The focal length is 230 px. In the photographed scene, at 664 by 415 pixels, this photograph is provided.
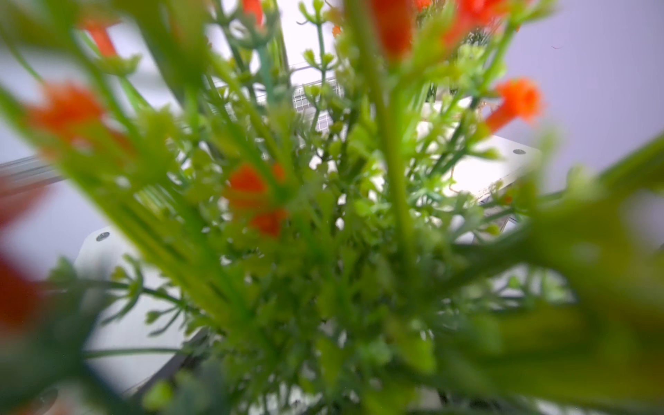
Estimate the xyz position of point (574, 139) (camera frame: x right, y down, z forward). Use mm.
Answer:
(548, -133, 513)

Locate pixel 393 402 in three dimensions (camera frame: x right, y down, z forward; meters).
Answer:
(0.016, 0.043, 0.054)

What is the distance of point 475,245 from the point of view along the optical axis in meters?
0.045

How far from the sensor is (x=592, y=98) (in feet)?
1.540

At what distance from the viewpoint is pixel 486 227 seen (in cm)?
6.0

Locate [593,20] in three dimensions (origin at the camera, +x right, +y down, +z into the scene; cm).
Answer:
(49.5, -31.9, 43.1)

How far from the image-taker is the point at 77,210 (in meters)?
0.412

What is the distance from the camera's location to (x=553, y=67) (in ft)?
1.649

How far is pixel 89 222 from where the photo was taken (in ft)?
1.402

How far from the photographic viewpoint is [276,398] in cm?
6.1

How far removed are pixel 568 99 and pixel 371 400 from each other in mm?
721

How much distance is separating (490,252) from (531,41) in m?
0.729

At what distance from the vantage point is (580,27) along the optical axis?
44.8 cm

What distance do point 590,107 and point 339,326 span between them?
0.715 m

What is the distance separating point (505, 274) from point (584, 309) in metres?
0.010

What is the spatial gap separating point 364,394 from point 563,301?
50mm

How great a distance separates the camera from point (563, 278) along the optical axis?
3.5cm
